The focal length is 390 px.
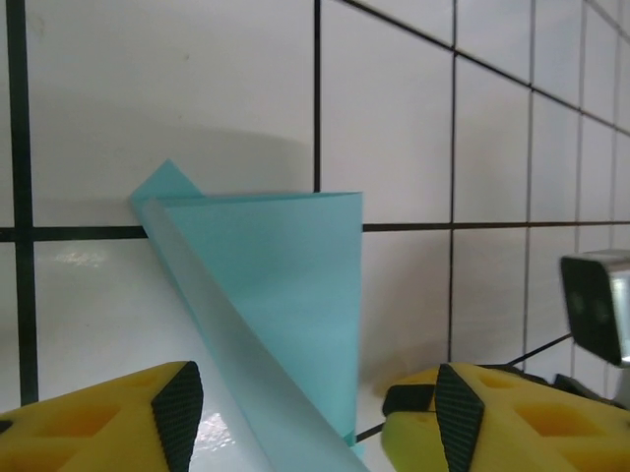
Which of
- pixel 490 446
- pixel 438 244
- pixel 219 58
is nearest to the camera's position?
pixel 490 446

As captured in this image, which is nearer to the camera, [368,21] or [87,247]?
[87,247]

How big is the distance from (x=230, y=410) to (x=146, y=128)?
103 mm

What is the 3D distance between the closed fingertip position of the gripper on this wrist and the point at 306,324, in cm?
6.7

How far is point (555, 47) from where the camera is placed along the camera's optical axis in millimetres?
307

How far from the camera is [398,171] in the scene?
0.641 feet

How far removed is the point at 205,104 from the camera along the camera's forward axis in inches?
5.22

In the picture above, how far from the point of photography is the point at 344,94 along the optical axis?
0.171m

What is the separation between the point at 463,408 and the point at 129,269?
10.0 cm

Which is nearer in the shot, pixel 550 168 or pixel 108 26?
pixel 108 26

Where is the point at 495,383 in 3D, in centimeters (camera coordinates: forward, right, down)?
(7.7, 3.6, 2.9)

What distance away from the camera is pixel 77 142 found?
110mm

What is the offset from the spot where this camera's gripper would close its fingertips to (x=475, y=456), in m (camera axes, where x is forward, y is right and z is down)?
(-0.021, 0.029, 0.007)

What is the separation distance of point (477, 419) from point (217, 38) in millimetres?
136

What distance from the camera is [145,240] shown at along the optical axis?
0.401ft

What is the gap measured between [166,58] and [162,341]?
0.301 ft

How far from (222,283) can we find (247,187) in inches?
1.43

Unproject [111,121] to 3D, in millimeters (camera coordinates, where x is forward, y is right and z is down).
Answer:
(115, -60, -35)

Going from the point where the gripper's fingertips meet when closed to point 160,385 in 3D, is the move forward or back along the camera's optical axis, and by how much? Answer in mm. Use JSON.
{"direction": "back", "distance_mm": 17}

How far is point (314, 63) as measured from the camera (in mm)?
160

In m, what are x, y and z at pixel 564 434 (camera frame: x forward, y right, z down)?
(0.068, 0.044, 0.035)

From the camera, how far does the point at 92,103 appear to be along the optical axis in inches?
4.39

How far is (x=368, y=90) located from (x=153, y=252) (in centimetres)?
12.0

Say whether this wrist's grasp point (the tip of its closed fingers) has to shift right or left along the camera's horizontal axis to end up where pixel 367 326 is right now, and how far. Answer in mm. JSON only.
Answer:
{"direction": "right", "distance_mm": 25}

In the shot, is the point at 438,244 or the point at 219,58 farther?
the point at 438,244

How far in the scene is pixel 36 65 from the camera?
103 mm

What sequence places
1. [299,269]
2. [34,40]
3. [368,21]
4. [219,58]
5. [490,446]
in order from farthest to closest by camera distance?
[368,21] > [299,269] > [219,58] > [34,40] > [490,446]
